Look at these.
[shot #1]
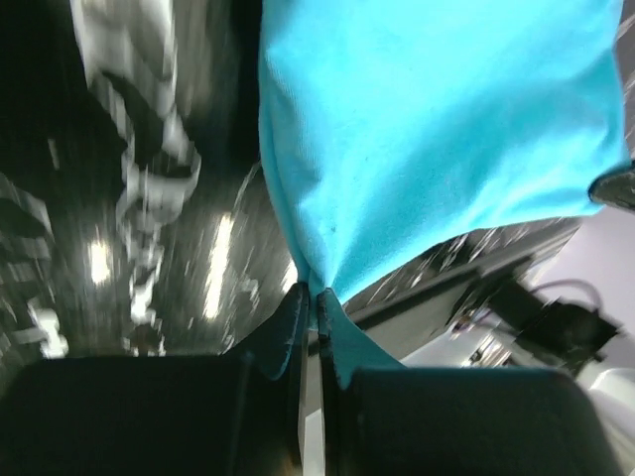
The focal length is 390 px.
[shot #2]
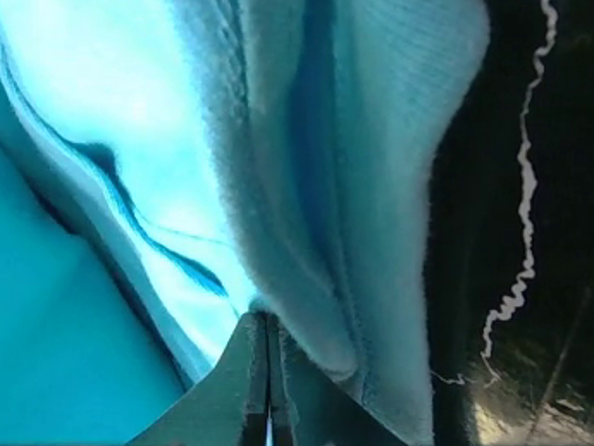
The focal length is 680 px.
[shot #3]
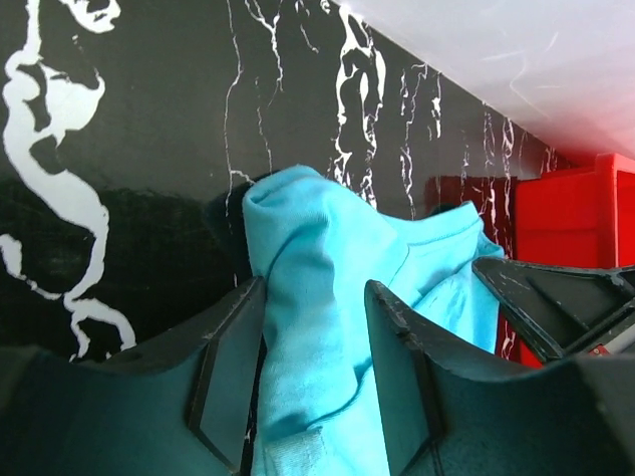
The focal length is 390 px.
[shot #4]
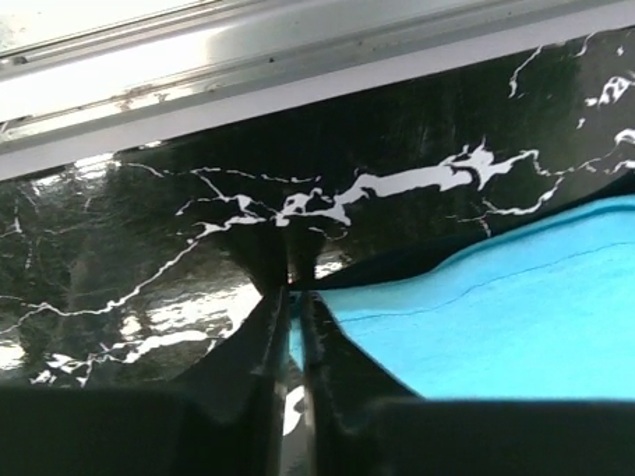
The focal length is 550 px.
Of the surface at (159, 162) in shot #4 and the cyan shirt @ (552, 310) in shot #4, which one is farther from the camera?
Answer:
The cyan shirt @ (552, 310) in shot #4
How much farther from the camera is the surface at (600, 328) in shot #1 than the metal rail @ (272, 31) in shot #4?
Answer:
32.7 centimetres
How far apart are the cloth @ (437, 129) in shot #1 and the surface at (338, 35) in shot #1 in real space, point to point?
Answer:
7.7 centimetres
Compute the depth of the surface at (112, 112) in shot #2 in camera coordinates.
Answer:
11.8 centimetres
